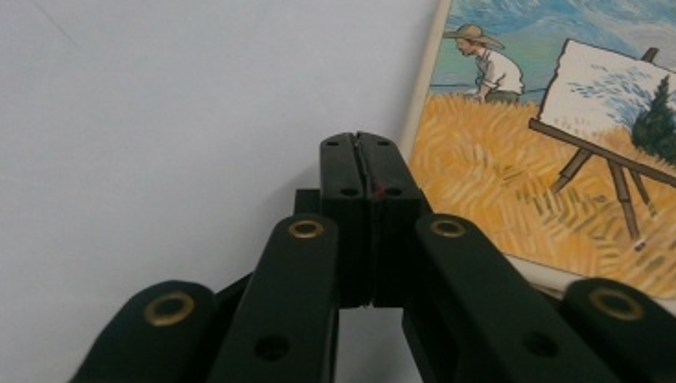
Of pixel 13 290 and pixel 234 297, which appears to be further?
pixel 13 290

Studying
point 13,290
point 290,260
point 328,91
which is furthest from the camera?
point 328,91

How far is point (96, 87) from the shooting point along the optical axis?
13.2 cm

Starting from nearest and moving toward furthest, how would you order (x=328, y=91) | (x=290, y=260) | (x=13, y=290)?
(x=290, y=260) → (x=13, y=290) → (x=328, y=91)

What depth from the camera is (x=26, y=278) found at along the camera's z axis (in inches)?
4.05

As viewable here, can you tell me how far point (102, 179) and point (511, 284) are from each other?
0.112 meters

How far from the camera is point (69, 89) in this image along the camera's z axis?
13.1cm

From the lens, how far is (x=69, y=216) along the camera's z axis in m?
0.111

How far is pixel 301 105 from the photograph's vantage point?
0.129 metres

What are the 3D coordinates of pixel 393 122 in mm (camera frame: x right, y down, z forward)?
(17, -22, 127)

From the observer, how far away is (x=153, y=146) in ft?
0.399

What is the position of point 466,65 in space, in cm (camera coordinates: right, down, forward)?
(4.0, -3.9, 12.5)

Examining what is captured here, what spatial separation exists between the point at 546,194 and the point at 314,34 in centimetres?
9.4

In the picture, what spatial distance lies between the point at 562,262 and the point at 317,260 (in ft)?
0.215

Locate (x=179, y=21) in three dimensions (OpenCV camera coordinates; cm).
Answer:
(-5.8, -6.3, 14.6)

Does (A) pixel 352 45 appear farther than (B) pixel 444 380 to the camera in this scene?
Yes

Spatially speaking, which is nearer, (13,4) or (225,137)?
(225,137)

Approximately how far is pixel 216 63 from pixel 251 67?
0.012m

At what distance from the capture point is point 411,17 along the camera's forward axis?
14.8 cm

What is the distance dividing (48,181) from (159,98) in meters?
0.041

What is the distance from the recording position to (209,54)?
0.455ft

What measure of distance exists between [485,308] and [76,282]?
10.0 cm

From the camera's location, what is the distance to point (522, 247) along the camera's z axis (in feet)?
0.324
